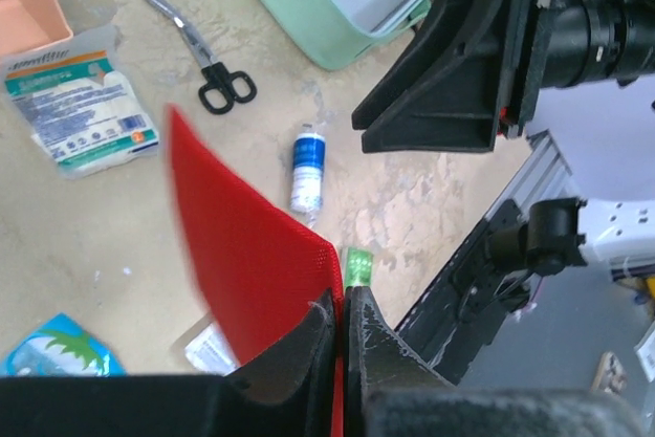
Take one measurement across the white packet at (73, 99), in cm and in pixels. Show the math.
True size ≈ 10.0 cm
Endpoints: (56, 45), (97, 171)
Size in the image = √((97 - 56)² + (171 - 45)²) = 133 px
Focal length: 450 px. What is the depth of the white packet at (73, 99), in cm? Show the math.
Depth = focal length · true size / size in the image = 450 · 10.0 / 133 = 33.8 cm
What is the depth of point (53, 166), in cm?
35.4
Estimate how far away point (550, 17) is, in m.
0.230
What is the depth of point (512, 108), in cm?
27.0
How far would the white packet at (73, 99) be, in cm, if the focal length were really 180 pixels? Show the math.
Depth = focal length · true size / size in the image = 180 · 10.0 / 133 = 13.5 cm
